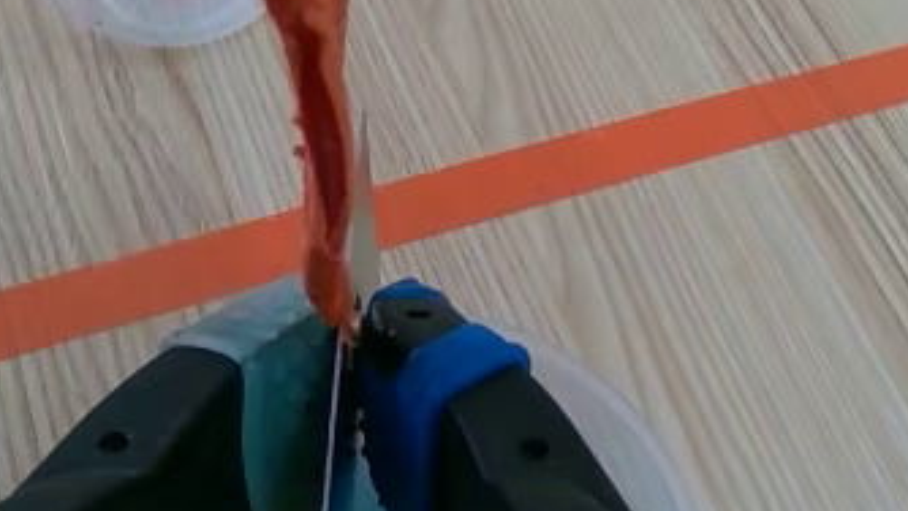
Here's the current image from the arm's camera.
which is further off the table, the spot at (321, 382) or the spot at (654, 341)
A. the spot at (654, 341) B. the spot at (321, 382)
B

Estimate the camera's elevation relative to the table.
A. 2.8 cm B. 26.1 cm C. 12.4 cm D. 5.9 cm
B

